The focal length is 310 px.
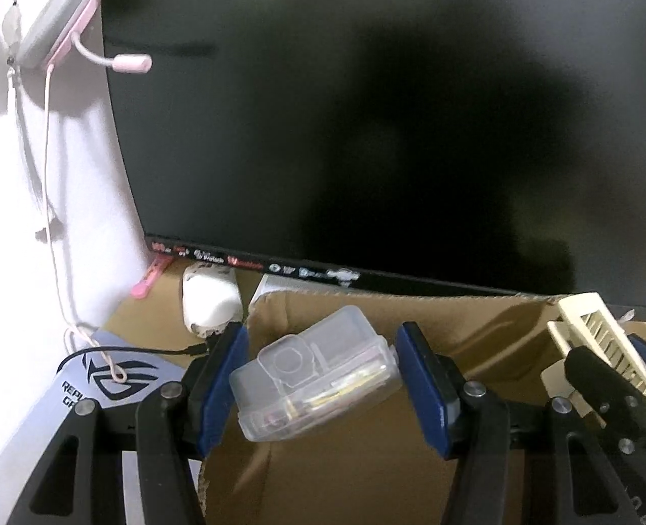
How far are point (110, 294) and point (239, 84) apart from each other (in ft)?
1.034

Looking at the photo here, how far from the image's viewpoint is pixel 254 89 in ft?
0.486

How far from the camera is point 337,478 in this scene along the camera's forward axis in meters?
0.178

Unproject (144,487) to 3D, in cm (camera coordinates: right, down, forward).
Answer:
(-3.5, 4.5, 4.3)

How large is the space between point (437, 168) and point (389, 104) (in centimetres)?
4.3

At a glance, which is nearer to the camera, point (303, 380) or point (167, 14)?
point (303, 380)

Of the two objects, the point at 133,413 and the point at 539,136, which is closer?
the point at 133,413

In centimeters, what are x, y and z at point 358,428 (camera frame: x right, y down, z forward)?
(2.7, 12.5, 21.1)

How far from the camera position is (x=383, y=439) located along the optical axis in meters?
0.203

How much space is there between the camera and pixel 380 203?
17.7cm

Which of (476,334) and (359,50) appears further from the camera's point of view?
(476,334)

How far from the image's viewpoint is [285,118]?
156 mm

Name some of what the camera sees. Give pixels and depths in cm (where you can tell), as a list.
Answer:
- open cardboard box (357,483): 17.4 cm
- mouse mat (89,382): 21.9 cm
- large black monitor (403,93): 13.5 cm
- clip (596,346)
- clear plastic case (317,379)

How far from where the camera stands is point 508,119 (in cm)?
12.8

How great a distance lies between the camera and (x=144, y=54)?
140 mm

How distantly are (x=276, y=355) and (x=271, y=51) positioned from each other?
143mm

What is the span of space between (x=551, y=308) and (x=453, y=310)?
0.081 m

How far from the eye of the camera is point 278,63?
137 mm
